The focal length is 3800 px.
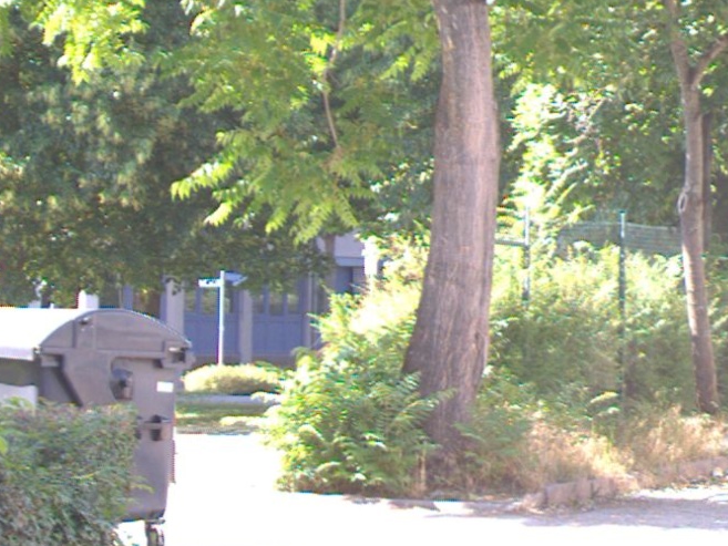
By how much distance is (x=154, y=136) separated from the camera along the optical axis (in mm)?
41416

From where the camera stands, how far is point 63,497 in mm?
16684

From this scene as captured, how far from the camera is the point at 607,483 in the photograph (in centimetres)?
2746

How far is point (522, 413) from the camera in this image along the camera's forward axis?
88.3 feet

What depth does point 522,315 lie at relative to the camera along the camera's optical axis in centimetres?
2742

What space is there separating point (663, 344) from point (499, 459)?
667 cm

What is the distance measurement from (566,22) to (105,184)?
13841 millimetres

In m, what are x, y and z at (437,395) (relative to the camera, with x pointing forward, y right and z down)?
(26.98, 0.52, 0.87)

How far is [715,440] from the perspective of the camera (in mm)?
30955

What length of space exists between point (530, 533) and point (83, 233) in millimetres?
19191

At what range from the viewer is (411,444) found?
2683cm

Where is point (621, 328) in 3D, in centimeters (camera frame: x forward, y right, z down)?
(3164, 215, 46)

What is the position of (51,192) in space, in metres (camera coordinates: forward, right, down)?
(41.64, -3.42, -0.88)

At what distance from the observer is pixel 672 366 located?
111 feet

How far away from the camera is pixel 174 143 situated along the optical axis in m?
41.1
